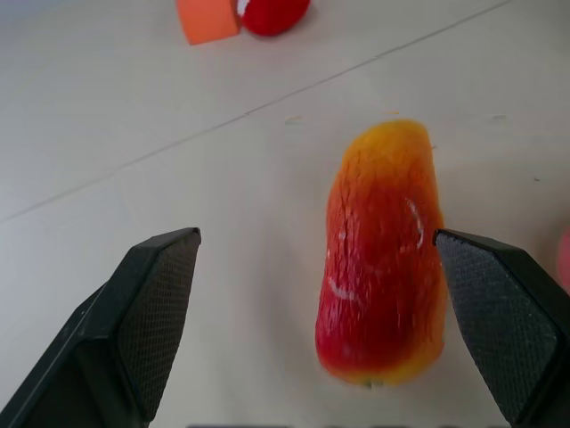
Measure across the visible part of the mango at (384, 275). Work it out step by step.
Physical size ≈ 10.6 cm
Edges: (375, 382), (398, 119)
Size in the image = √((398 - 375)² + (382 - 119)²) = 264 px
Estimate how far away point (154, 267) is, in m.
0.072
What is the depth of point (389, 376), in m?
0.114
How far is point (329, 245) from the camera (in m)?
0.139
